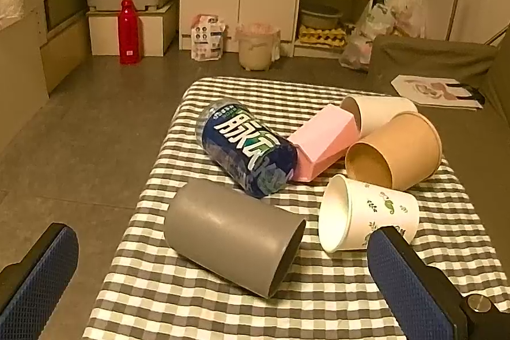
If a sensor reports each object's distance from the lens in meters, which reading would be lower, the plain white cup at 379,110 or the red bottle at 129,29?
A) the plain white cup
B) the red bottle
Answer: A
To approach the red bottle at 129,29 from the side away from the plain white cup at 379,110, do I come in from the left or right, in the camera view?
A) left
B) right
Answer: A
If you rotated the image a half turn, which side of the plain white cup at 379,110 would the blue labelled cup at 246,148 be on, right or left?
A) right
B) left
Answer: A
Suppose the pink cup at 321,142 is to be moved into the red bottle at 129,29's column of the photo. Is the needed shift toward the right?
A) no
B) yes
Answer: A
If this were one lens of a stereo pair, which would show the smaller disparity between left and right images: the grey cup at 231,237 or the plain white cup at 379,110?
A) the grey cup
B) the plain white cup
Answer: B
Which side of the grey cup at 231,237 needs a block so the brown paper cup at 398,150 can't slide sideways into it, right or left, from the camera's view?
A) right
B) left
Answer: A
